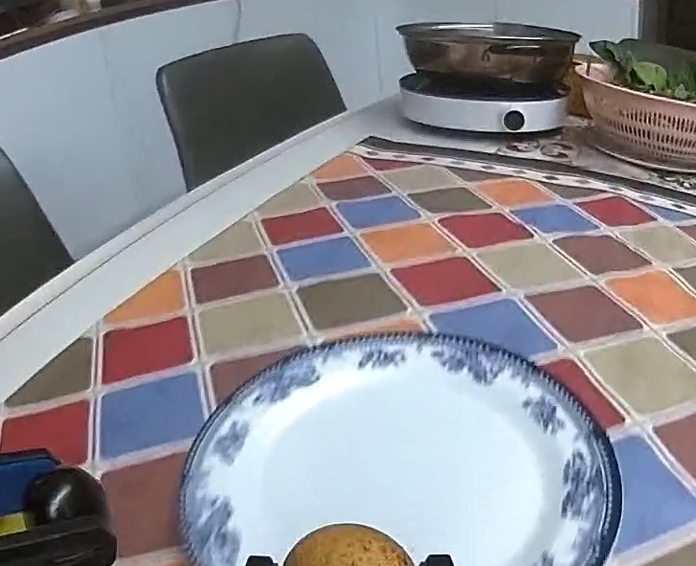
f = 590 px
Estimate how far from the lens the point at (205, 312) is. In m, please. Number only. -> 0.436
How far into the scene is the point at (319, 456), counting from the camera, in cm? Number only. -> 29.5
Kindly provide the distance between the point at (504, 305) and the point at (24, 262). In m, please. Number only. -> 0.716
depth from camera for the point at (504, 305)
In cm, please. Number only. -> 41.4
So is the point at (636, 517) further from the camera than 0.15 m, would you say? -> Yep.
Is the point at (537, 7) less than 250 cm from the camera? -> Yep.
